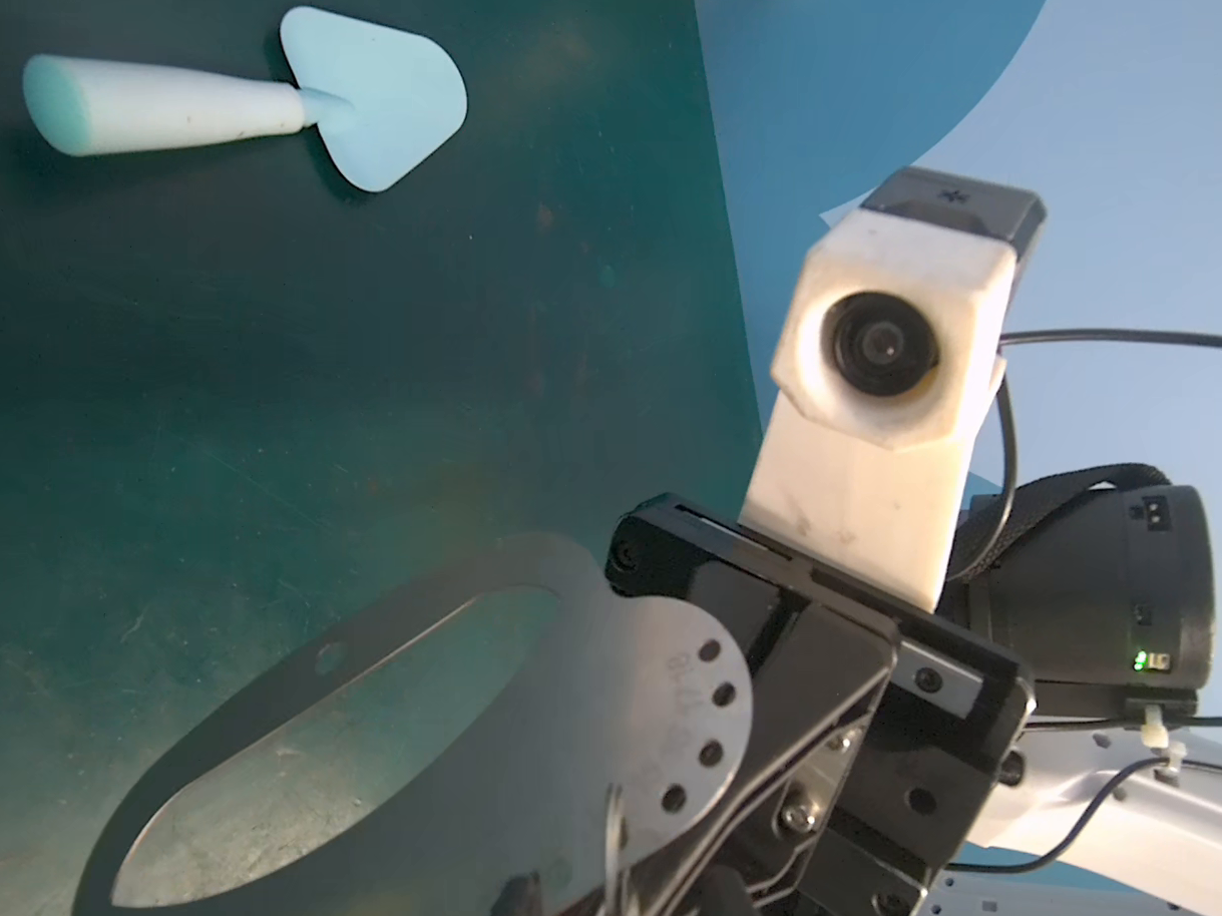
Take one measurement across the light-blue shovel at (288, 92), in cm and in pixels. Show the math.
True size ~ 18.3 cm
Endpoints: (28, 61), (465, 114)
Size in the image = sqrt((465 - 28)**2 + (114 - 61)**2) = 440 px
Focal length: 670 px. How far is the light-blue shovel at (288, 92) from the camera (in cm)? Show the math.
Depth = focal length * true size / size in the image = 670 * 18.3 / 440 = 27.9 cm
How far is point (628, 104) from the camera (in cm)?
52.5
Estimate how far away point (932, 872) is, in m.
0.151
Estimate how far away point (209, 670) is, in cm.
25.2
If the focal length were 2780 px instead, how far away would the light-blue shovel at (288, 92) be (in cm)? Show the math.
Depth = focal length * true size / size in the image = 2780 * 18.3 / 440 = 115.6 cm
